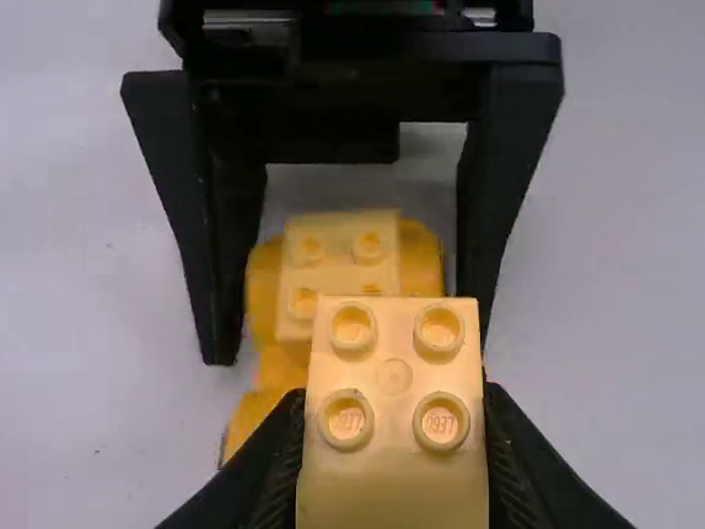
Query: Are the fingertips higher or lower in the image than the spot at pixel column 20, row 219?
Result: lower
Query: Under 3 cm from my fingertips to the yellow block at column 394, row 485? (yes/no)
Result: yes
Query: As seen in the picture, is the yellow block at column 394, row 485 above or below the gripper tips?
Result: below
